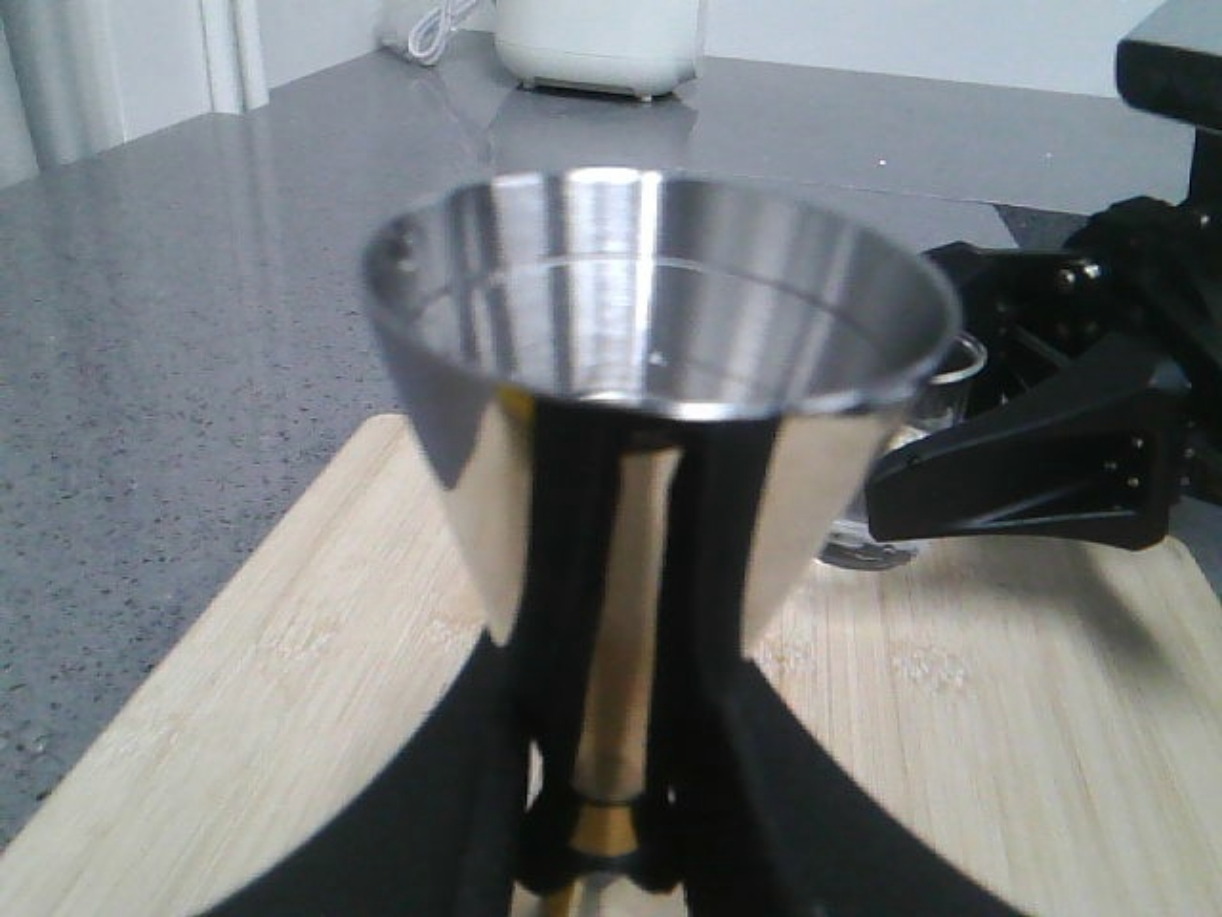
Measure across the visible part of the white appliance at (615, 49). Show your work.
Physical size ≈ 19.9 cm
Opposite edges: (499, 49), (701, 49)
Size in the image = 701 − 499 = 202 px
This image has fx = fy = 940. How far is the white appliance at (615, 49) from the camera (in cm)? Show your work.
Depth = focal length × physical size ÷ size in the image = 940 × 19.9 ÷ 202 = 92.6 cm
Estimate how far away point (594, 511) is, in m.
0.060
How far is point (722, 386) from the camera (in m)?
0.091
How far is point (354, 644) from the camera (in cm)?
23.7
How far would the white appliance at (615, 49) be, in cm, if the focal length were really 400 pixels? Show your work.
Depth = focal length × physical size ÷ size in the image = 400 × 19.9 ÷ 202 = 39.4 cm
